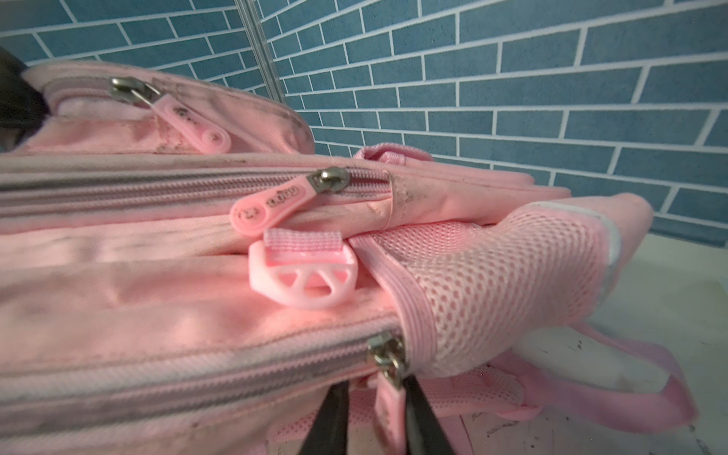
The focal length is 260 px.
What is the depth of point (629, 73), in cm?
28.7
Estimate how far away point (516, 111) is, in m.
0.379
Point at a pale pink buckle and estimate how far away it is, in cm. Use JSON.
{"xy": [303, 280], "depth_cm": 7.3}
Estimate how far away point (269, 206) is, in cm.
8.8
